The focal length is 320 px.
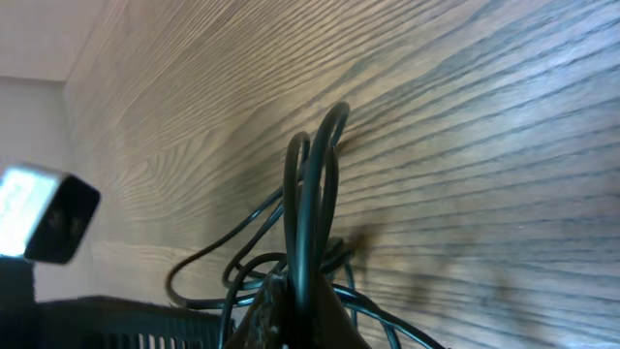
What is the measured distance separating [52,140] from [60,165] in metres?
0.06

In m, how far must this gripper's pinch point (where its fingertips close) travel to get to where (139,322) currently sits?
0.10

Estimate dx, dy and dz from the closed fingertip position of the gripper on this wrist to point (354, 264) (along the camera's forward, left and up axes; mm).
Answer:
(114, -31, -26)

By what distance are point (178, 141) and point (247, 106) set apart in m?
0.14

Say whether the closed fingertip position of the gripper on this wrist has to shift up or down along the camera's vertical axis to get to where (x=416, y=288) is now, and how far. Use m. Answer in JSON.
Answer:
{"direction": "down", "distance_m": 0.032}

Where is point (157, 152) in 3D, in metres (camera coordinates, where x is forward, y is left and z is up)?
(0.410, 0.196, 0.026)

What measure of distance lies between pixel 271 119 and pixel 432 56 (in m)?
0.13

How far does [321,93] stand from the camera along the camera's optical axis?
0.686 feet

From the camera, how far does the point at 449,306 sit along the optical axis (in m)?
0.17

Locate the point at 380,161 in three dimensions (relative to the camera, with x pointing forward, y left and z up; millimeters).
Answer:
(186, -43, 7)

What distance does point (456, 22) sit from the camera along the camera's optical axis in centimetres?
14.8

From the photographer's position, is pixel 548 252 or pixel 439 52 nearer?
pixel 548 252

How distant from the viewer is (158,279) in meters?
0.47

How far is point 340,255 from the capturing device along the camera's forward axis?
0.688 feet

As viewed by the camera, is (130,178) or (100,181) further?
(100,181)

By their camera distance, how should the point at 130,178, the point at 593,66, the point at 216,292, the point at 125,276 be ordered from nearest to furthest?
the point at 593,66
the point at 216,292
the point at 130,178
the point at 125,276

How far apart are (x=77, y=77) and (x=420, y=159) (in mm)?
756

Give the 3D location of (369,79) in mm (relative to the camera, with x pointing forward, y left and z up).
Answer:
(183, -36, 55)

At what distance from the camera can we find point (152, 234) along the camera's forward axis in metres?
0.46

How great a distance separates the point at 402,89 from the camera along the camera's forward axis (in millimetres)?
171

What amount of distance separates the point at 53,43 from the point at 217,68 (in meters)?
0.50

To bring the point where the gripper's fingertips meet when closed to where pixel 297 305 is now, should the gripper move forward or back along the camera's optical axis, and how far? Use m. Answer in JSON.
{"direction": "back", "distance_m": 0.020}

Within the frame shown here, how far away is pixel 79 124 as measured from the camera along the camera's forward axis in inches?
27.09

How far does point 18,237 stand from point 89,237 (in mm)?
756

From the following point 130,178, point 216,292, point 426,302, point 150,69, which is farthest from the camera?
point 130,178

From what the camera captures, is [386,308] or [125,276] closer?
[386,308]

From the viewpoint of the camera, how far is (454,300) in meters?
0.17
